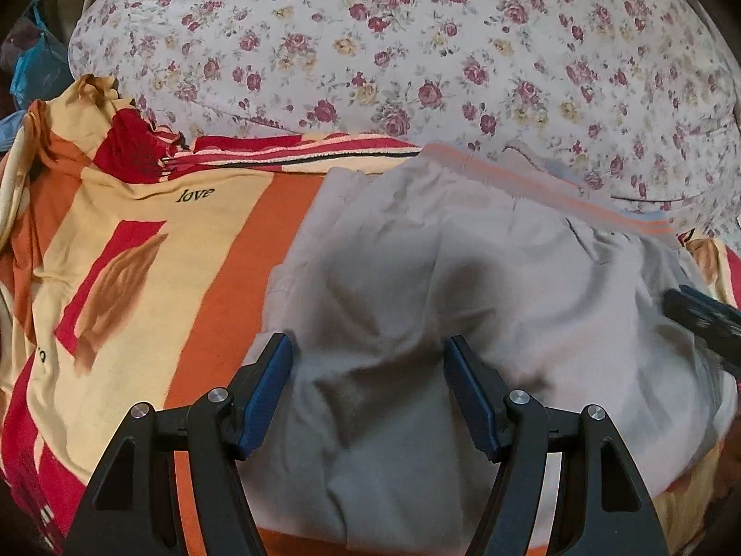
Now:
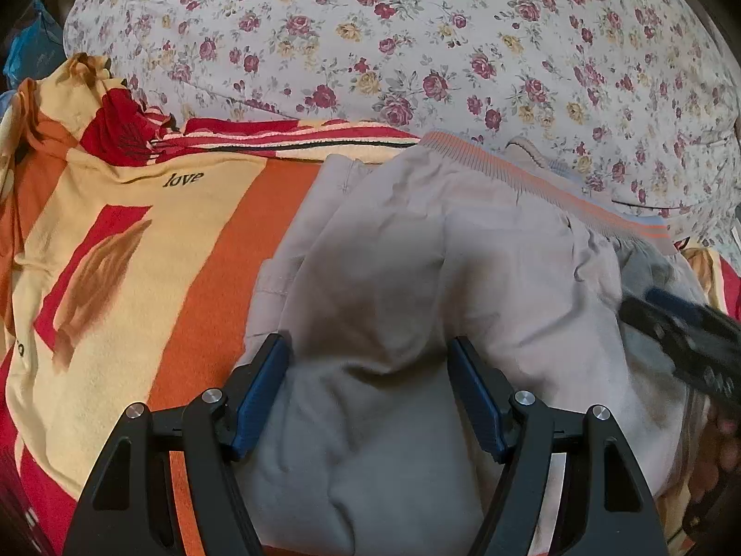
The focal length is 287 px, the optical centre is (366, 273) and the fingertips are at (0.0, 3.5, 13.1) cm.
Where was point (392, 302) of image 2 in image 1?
[390, 301]
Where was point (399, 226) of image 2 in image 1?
[397, 233]
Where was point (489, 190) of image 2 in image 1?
[487, 198]
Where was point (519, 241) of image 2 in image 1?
[516, 243]
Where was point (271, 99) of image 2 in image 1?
[274, 116]
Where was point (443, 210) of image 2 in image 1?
[440, 217]
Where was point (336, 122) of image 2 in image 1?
[337, 136]
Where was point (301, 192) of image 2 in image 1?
[306, 203]
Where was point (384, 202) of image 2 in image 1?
[384, 210]
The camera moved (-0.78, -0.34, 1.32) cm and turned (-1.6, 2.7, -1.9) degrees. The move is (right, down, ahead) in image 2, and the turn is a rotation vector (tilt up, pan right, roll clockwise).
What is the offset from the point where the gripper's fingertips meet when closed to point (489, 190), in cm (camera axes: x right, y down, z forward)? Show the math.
In image 1: (487, 198)
Lens distortion: too large to triangulate
Estimated depth ≈ 17.6 cm
Right of the camera ≈ 8.4 cm
Down from the camera ≈ -5.6 cm
Offset = (right, down, depth) - fingertips = (8.4, -5.6, 17.6) - (0.0, 3.5, 13.1) = (8.4, -9.1, 4.5) cm
Between the fingers? no
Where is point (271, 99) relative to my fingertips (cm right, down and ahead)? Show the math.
In image 1: (274, 116)
Lens distortion: too large to triangulate
Estimated depth ≈ 25.0 cm
Right of the camera ≈ -10.1 cm
Down from the camera ≈ -18.3 cm
Offset = (right, down, depth) - fingertips = (-10.1, -18.3, 25.0) - (0.0, 3.5, 13.1) = (-10.1, -21.8, 11.9) cm
Between the fingers? no
